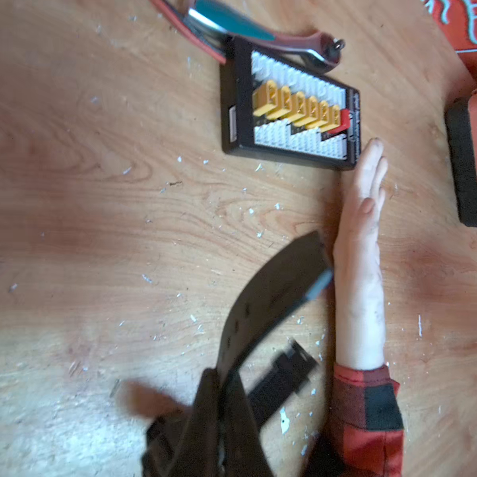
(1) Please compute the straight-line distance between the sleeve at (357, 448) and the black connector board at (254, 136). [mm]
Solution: 242 mm
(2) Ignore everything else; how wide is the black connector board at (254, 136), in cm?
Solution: 7 cm
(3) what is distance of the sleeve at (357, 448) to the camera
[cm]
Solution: 21 cm
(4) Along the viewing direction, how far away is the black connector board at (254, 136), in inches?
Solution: 7 in
